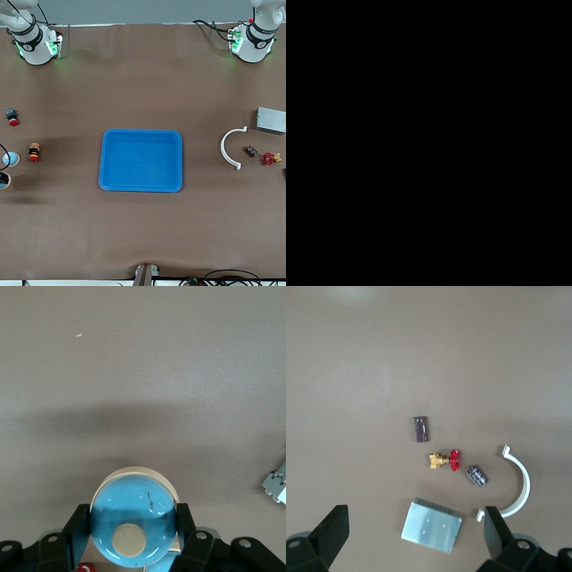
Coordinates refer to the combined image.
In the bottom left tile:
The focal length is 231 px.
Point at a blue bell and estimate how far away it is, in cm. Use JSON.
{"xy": [133, 526], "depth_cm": 13.0}
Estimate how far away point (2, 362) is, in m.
0.24
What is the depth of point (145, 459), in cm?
24.2
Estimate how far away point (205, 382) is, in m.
0.23
